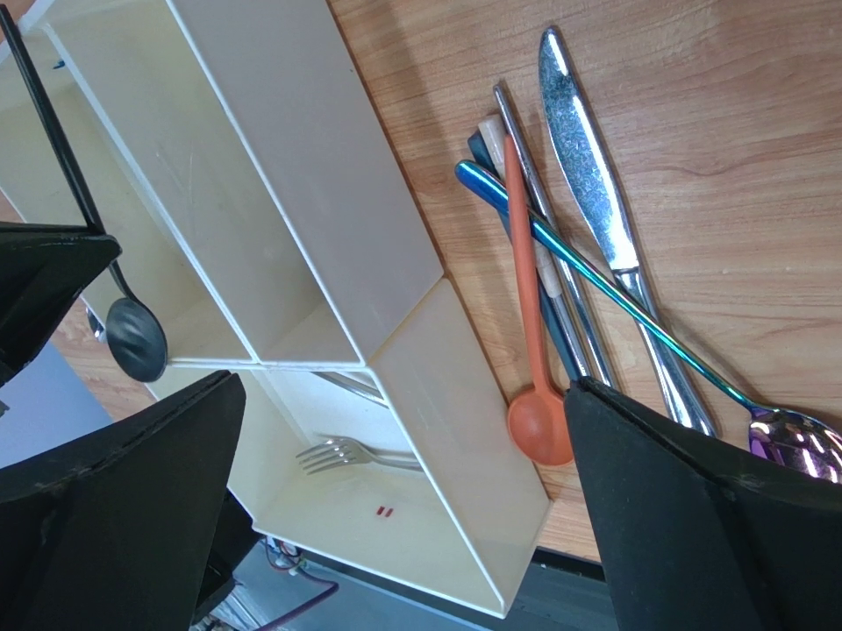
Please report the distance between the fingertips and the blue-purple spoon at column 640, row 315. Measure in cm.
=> 12.2 cm.
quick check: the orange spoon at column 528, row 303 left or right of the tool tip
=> Right.
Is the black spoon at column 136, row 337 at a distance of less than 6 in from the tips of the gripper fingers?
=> No.
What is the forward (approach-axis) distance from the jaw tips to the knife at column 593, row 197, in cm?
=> 8.6 cm.
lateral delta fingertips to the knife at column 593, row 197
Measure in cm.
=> Right by 7.1 cm.
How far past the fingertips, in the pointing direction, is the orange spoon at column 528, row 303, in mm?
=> 75 mm.
